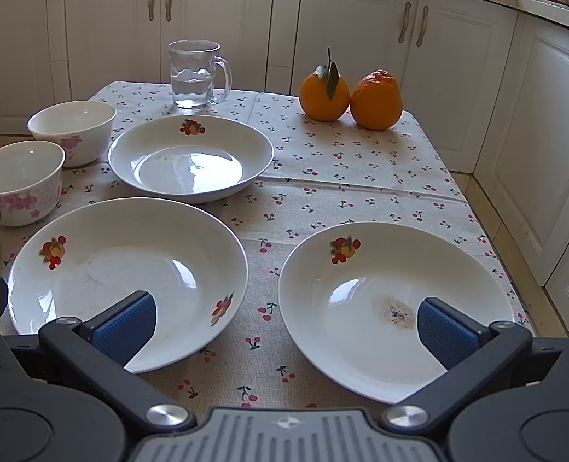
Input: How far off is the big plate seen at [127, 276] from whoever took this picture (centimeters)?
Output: roughly 30.4 centimeters
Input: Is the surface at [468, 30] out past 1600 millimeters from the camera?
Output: no
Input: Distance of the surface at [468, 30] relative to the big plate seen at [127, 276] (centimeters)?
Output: roughly 132.0 centimeters
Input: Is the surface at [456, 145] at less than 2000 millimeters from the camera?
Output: yes
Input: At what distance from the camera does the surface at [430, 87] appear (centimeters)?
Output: roughly 128.4 centimeters
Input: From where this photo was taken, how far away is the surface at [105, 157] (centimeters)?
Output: roughly 45.5 centimeters
